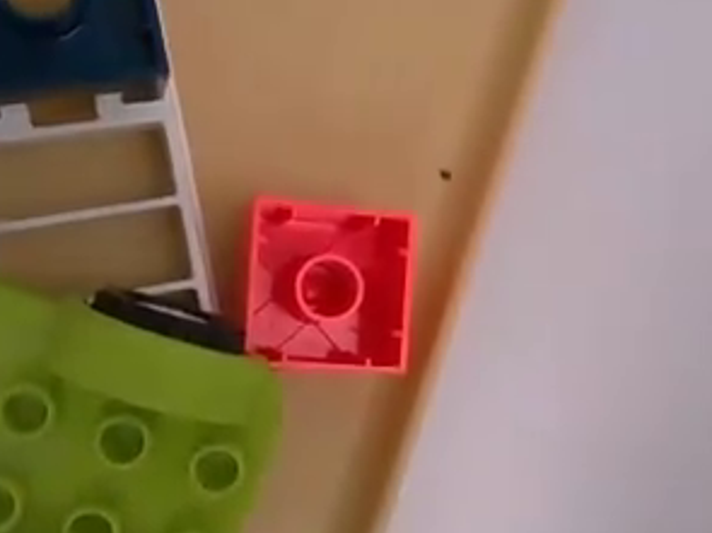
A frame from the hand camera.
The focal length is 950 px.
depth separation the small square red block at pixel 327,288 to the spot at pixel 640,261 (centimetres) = 4
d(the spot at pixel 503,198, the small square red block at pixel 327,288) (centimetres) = 6
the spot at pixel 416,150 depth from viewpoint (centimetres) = 21
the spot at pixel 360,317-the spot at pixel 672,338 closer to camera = spot at pixel 360,317
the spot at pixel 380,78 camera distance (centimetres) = 21
